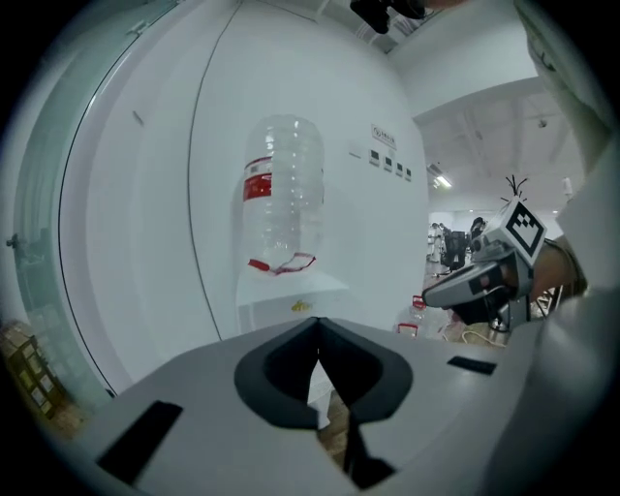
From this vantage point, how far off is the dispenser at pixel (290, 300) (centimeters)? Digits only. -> 32.0
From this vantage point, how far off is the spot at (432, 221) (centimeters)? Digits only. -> 519.1
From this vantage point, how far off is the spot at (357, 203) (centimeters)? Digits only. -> 74.7
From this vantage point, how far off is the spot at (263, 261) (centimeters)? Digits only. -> 37.8
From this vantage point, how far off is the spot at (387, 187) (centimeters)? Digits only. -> 84.8
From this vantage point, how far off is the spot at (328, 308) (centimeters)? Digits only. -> 36.9
